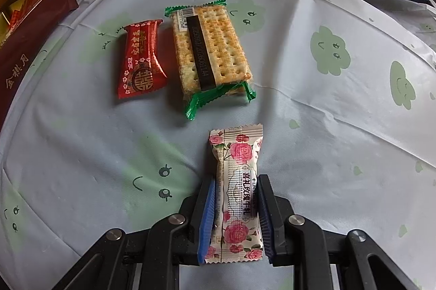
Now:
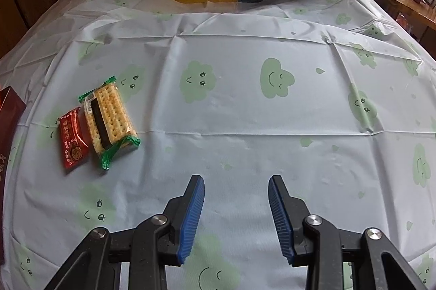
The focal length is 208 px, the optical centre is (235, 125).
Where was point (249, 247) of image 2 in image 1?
hidden
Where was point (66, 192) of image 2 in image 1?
[105, 133]
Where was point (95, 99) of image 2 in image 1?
[195, 16]
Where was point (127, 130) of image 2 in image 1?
[246, 73]
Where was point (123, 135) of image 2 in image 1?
[237, 78]
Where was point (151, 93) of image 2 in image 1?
[274, 40]
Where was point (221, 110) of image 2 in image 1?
[356, 97]
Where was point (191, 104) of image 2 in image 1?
[325, 75]
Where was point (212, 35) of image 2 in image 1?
[342, 9]
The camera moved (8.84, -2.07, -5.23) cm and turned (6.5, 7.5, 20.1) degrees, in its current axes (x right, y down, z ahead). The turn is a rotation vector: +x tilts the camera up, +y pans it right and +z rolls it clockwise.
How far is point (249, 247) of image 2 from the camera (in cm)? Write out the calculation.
Same point in image 1: hidden, so can't triangulate
Depth by eye: about 15.3 cm
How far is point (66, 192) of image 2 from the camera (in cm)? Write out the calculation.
Same point in image 1: (105, 133)
Lens distortion: too large to triangulate
Depth by eye: about 16.1 cm
